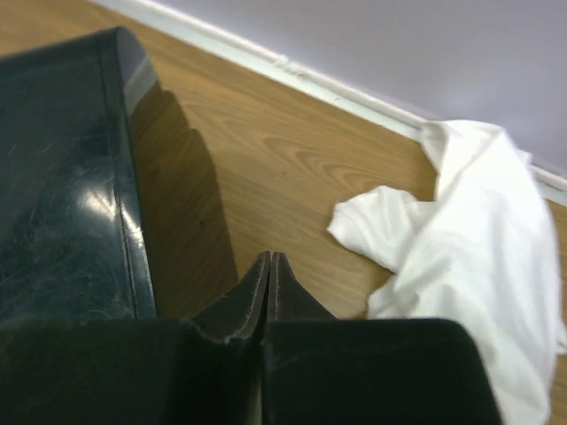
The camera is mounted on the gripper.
1. Pixel (377, 72) or pixel (508, 249), farther from camera?
pixel (377, 72)
2. How far back from the lens is pixel (332, 62), in millimeters?
Looks like 342 millimetres.
3. Would you say pixel (117, 315) or pixel (529, 292) is farther from the camera?
It's pixel (529, 292).
4. How far back from the lens is pixel (365, 343), in millimeters?
Maybe 33 millimetres.
5. What's the depth of pixel (362, 232) in this frame, in millimeters?
About 289 millimetres.
6. Tell me how far it is between pixel (362, 232) and pixel (365, 343). Give it in millimeters.
They're about 263 millimetres apart.
